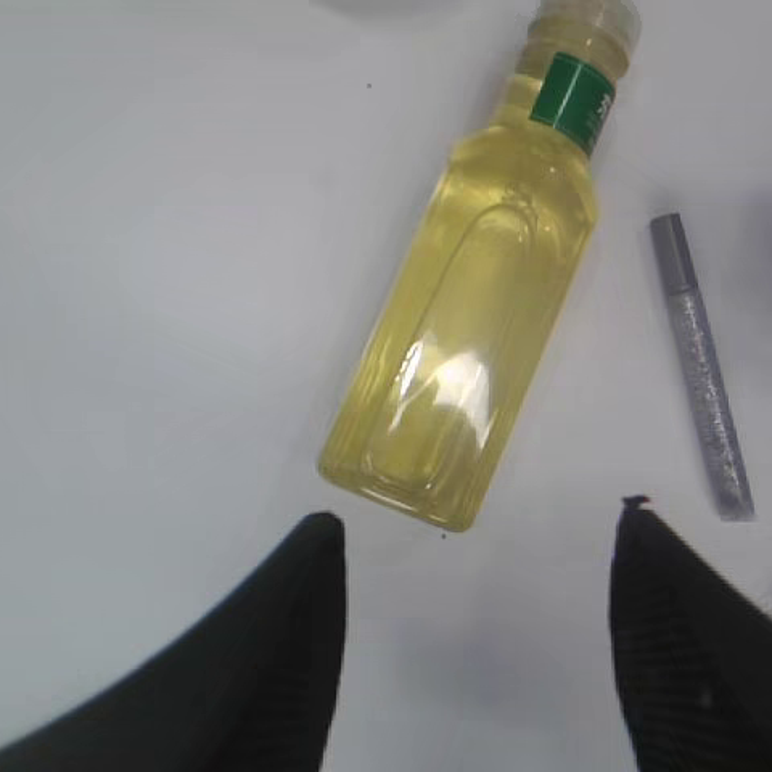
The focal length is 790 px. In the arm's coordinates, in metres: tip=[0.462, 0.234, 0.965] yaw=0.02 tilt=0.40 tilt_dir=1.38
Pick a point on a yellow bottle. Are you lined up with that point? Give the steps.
Yellow bottle: pixel (464, 322)
Where the gripper would land: (432, 464)
Gap right in the picture ~ 0.010 m
Gap up in the picture ~ 0.049 m
Picture right, in the arm's axes = (cos(yaw), sin(yaw)) = (cos(0.02), sin(0.02)) = (1.000, 0.020)
Picture up, in the arm's axes = (-sin(yaw), cos(yaw)) = (-0.020, 1.000)
Move = gap right * picture right + gap up * picture up = 0.010 * (1.000, 0.020) + 0.049 * (-0.020, 1.000) = (0.009, 0.049) m
Goal = tip + move = (0.462, 0.234) + (0.009, 0.049) = (0.471, 0.283) m
Distance to move = sqrt(0.009**2 + 0.049**2) = 0.050 m
Lined up (within 0.02 m)? 0.050 >= 0.02, so no
